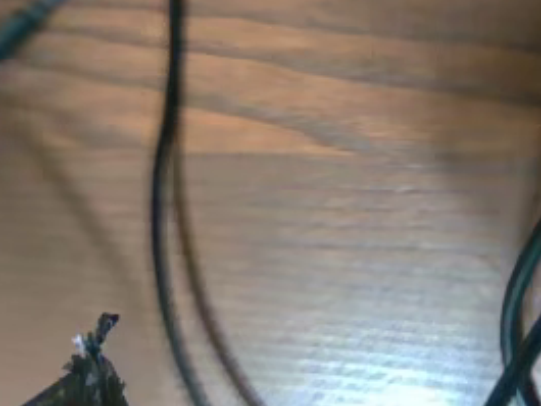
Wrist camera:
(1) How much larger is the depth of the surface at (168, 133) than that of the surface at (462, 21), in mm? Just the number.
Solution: 40
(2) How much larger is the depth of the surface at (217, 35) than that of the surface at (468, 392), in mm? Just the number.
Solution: 33
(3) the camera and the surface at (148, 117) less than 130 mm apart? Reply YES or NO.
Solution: NO.
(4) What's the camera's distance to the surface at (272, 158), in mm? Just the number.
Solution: 201
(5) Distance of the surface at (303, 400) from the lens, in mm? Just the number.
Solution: 197
